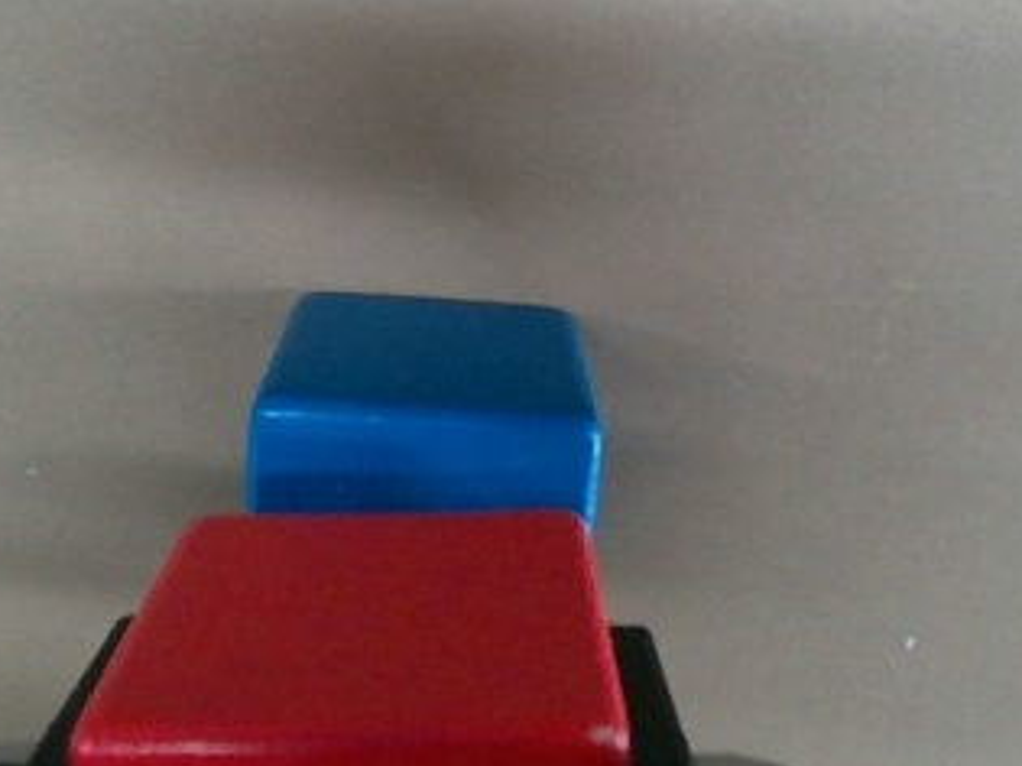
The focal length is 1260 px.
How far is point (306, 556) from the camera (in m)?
0.146
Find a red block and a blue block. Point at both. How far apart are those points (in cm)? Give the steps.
Red block: at (355, 748), depth: about 11.5 cm
Blue block: at (397, 404), depth: about 17.8 cm
Offset in the image plane: about 2.3 cm
Depth offset = 17.8 - 11.5 = 6.3 cm
Total distance = sqrt(offset in the image plane^2 + depth offset^2) = sqrt(2.3^2 + 6.3^2) = 6.7 cm
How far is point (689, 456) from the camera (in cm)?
22.8
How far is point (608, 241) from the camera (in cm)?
21.6
